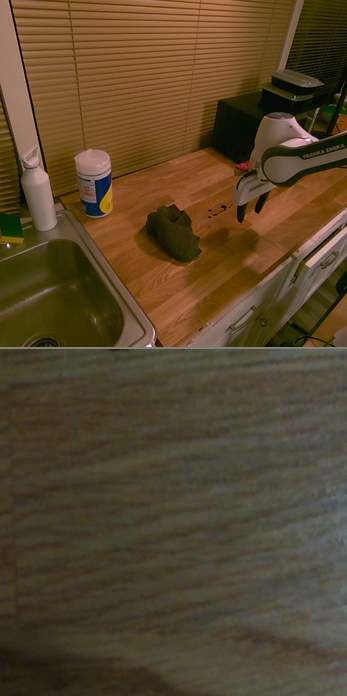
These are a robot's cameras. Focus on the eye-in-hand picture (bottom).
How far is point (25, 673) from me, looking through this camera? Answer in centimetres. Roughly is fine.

20 cm.

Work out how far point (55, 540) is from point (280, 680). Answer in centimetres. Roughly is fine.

approx 5 cm

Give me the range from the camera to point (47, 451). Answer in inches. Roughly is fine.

I'd say 8 in.

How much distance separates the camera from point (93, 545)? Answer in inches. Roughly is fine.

Point (93, 545) sits about 8 in away.

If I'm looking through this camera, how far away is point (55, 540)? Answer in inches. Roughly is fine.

Its depth is about 8 in.

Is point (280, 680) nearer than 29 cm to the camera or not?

yes

